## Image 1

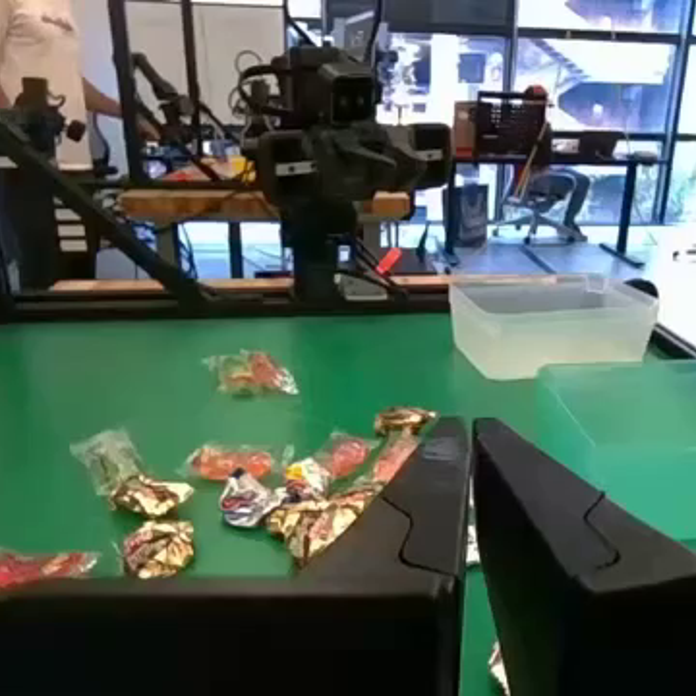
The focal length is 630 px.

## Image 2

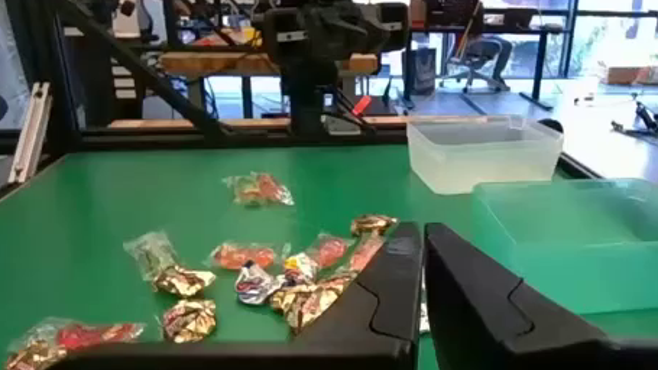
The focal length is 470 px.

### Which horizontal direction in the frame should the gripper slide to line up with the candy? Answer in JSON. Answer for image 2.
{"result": "left"}

